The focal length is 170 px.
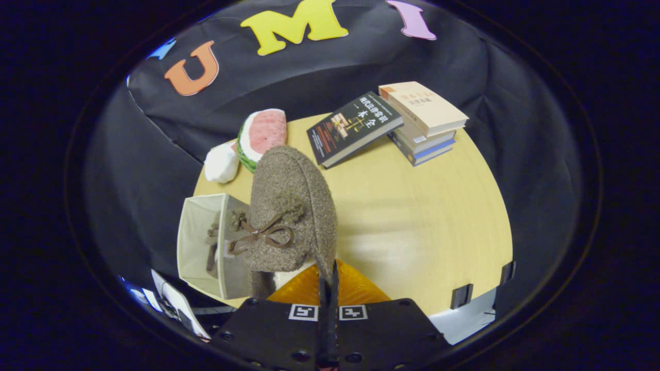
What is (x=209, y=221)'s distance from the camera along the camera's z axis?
410mm

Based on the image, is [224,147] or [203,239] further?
[224,147]

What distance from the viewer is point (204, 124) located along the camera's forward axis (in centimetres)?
61.7

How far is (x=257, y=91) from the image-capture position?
1.779ft

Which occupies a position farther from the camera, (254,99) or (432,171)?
(254,99)

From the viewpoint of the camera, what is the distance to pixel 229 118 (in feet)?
2.072

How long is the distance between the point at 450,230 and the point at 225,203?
0.513 m

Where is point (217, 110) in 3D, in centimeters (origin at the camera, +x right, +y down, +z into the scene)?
(-57.5, -44.1, 56.9)

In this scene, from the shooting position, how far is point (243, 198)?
48.8 cm

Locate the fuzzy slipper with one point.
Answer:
(291,206)

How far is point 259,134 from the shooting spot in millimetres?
435

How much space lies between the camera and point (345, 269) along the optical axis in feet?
0.395

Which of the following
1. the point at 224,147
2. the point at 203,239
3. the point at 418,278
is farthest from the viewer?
the point at 224,147

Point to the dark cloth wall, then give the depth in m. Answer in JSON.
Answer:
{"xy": [335, 72], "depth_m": 0.497}

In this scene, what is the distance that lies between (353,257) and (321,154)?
316 mm

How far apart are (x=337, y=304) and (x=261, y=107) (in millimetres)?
816

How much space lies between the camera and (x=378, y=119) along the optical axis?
1.243ft

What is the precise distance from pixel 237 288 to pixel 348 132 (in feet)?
1.709

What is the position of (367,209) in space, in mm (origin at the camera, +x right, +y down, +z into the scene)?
(78, 60, 392)

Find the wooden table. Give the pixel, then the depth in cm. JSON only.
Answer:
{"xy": [412, 206], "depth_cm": 36.8}

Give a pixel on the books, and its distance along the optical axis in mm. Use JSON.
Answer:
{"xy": [392, 123], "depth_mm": 364}
